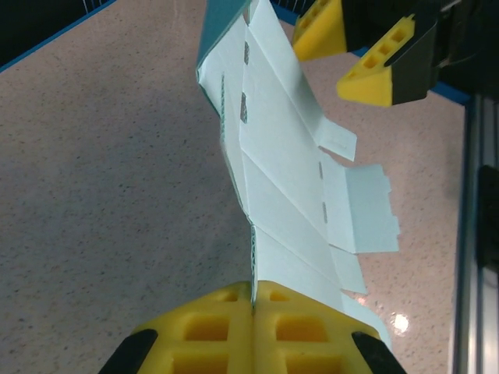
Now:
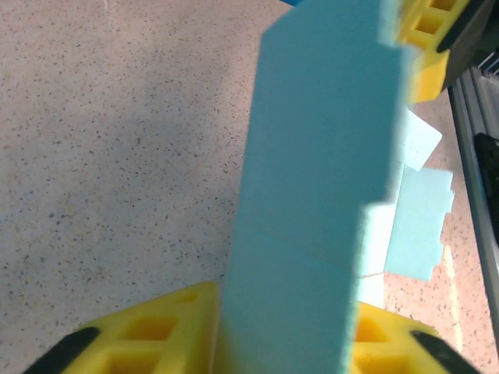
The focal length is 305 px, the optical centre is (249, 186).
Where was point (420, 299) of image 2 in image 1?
[388, 292]
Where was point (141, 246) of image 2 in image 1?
[176, 215]
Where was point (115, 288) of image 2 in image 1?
[154, 239]
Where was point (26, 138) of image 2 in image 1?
[111, 132]
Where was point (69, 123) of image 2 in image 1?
[139, 125]
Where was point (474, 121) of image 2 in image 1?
[484, 154]
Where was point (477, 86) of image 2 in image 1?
[497, 124]
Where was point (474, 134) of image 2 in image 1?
[481, 165]
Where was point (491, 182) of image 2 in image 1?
[484, 209]
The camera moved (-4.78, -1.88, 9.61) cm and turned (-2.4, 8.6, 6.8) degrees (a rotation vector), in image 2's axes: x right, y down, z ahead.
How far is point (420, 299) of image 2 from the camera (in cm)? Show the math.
Same point in image 1: (388, 292)
Lens distortion: small
With the camera's turn undone = (388, 292) rotated by (2.4, -8.6, -6.8) degrees = (344, 259)
Shift in x = 344 − 420 = -76 px
Pixels from centre = 344 − 249 = 95 px
Depth = (focal length × move right − pixels from centre × move ahead) ÷ shift = (305 × (-4.78) − 95 × 9.61) ÷ (-76) = (-1457.9 − 912.95) ÷ (-76) = -2370.85 ÷ (-76) = 31.2 cm
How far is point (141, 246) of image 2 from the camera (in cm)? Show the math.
Same point in image 1: (176, 215)
Lens distortion: small
With the camera's turn undone = (176, 215) rotated by (2.4, -8.6, -6.8) degrees = (129, 215)
Shift in y = 215 − 246 = -31 px
Pixels from centre = 215 − 186 = 29 px
Depth = (focal length × move down − pixels from centre × move ahead) ÷ shift = (305 × (-1.88) − 29 × 9.61) ÷ (-31) = (-573.4 − 278.69) ÷ (-31) = -852.09 ÷ (-31) = 27.5 cm
